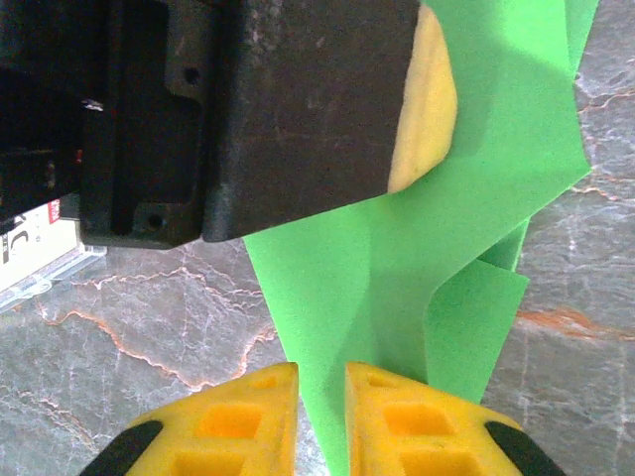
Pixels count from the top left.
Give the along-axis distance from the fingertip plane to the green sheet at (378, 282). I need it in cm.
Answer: 1.0 centimeters
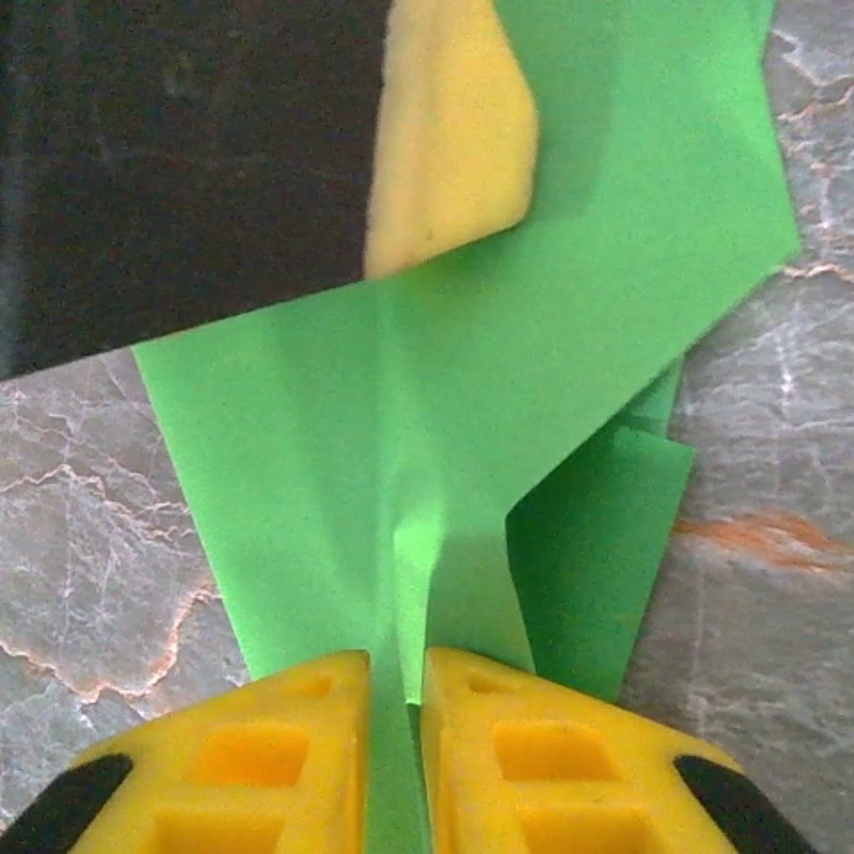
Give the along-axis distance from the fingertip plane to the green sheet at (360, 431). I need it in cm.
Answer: 2.7 centimeters
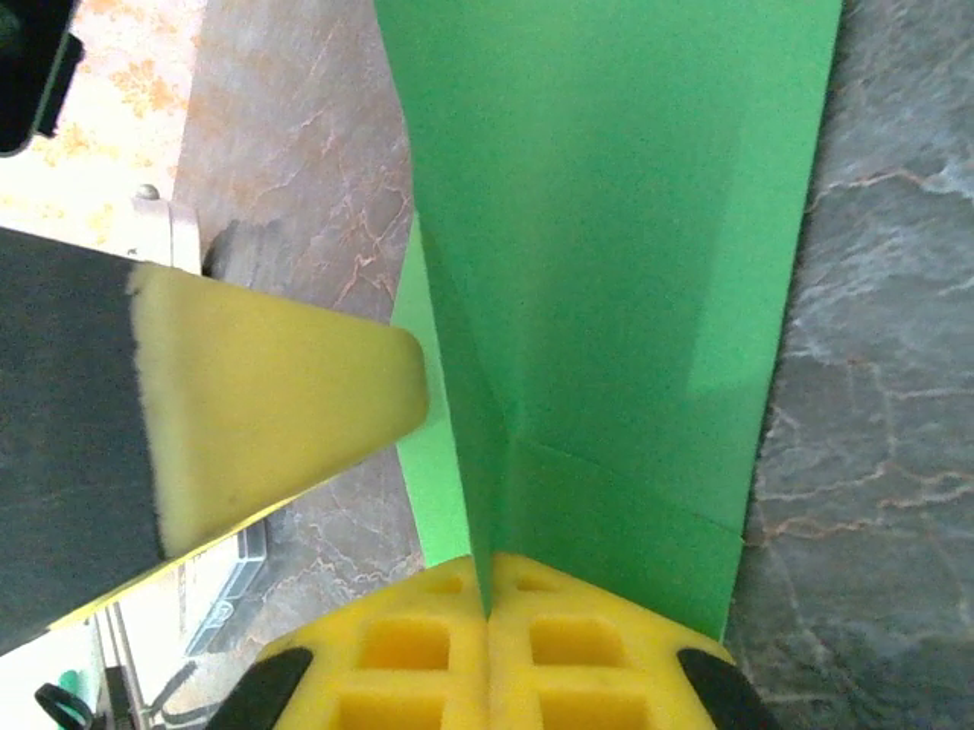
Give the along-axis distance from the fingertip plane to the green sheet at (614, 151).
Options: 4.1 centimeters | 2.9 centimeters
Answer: 2.9 centimeters
